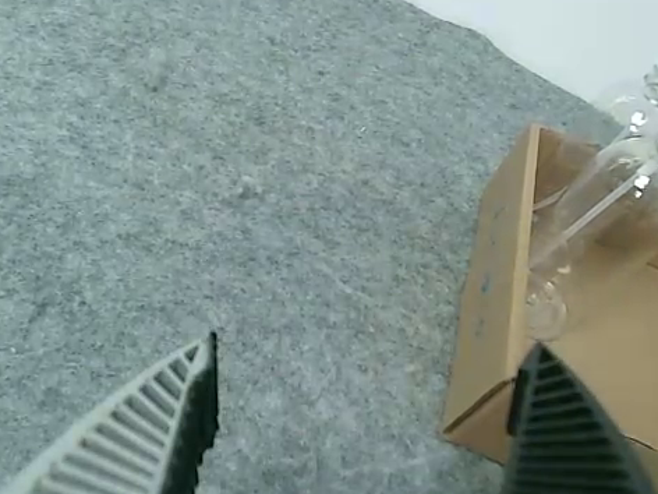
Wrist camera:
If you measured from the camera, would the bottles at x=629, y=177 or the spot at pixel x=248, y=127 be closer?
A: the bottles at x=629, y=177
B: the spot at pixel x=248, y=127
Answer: A: the bottles at x=629, y=177
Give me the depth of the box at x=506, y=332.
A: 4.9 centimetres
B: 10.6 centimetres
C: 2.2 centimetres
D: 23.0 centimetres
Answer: D: 23.0 centimetres
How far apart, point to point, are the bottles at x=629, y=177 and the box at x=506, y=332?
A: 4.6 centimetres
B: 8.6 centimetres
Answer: B: 8.6 centimetres
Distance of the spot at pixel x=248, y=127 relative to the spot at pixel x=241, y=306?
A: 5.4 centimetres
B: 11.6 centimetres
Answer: B: 11.6 centimetres
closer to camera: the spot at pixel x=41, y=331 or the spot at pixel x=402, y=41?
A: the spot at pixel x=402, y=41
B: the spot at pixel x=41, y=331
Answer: B: the spot at pixel x=41, y=331
